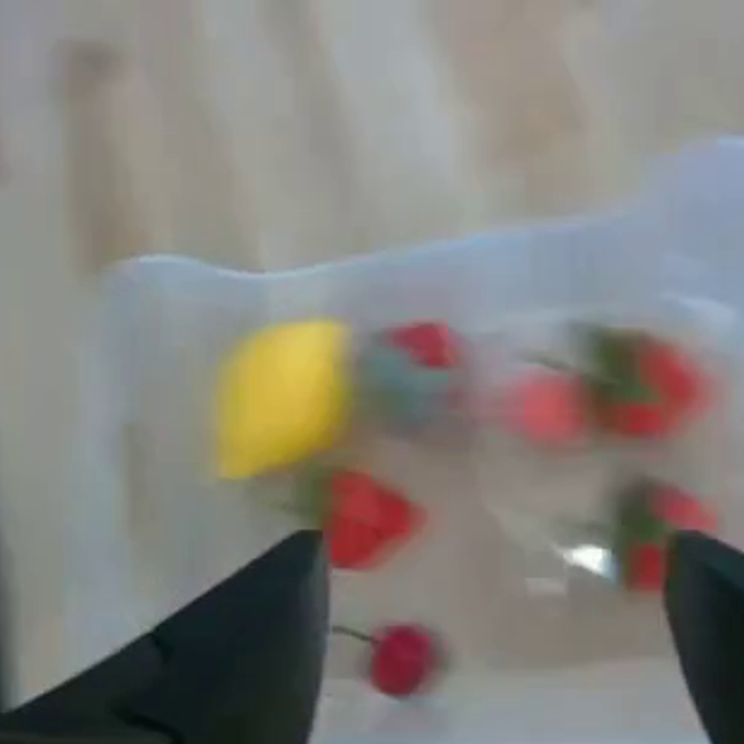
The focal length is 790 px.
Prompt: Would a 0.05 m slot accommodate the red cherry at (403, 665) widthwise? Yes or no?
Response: yes

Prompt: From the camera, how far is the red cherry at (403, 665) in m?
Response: The range from the camera to the red cherry at (403, 665) is 0.256 m.

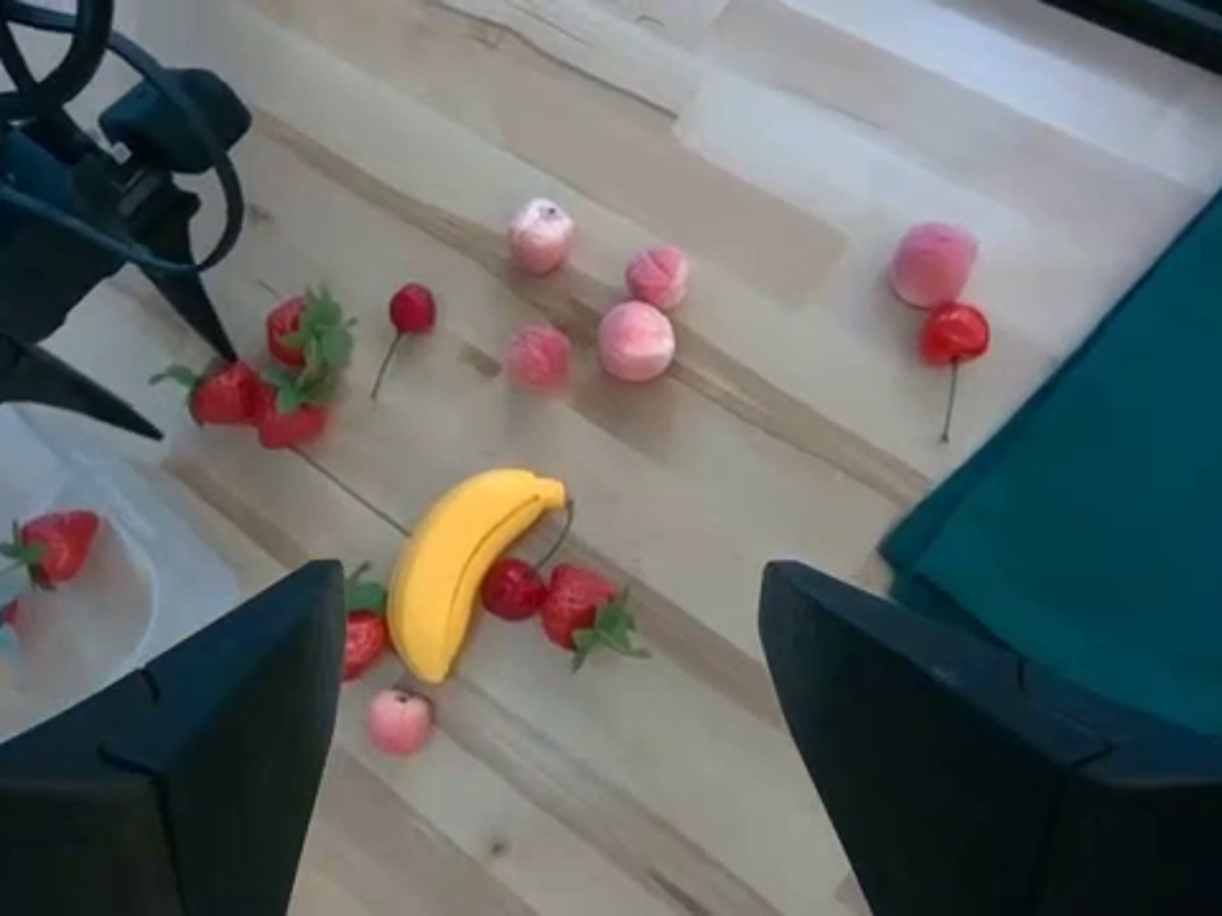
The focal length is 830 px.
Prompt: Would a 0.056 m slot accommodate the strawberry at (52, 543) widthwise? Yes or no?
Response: yes

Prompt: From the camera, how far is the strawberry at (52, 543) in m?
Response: The range from the camera to the strawberry at (52, 543) is 0.386 m.

